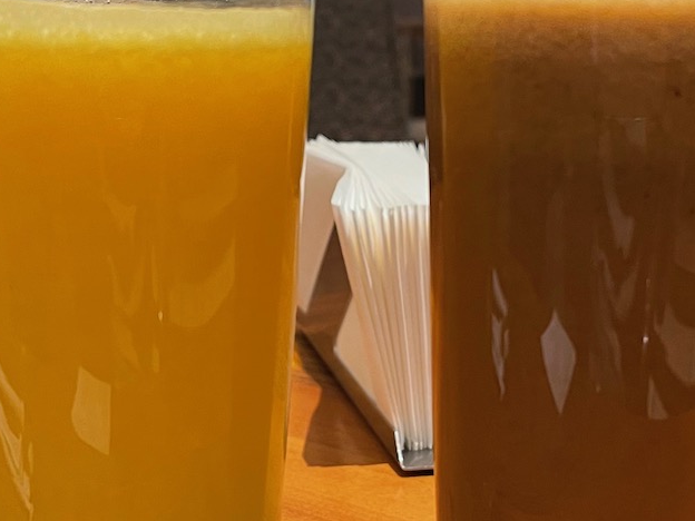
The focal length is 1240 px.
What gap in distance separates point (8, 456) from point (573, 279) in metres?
0.15

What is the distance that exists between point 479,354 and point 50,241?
11 cm

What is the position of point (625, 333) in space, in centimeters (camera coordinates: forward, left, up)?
(31, -7, -2)

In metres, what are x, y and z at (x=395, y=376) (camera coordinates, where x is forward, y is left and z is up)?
(0.58, -0.02, -0.05)

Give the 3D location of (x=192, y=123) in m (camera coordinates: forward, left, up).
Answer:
(0.30, 0.04, 0.03)

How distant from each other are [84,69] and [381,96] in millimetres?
1367

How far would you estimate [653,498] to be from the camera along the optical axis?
319mm

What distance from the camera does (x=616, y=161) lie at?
299mm

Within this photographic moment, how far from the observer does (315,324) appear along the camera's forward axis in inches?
29.0

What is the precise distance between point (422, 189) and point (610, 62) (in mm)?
317

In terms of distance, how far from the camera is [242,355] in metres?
0.33

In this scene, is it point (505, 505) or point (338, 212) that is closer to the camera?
point (505, 505)

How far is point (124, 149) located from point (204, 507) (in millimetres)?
98

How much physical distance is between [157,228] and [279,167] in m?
0.04

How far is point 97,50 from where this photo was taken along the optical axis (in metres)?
0.29

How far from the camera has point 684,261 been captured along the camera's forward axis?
0.30m

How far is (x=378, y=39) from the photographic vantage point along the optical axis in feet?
5.41

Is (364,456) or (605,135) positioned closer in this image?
(605,135)

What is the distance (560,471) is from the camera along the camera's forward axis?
32 centimetres

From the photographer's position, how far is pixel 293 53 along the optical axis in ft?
1.05
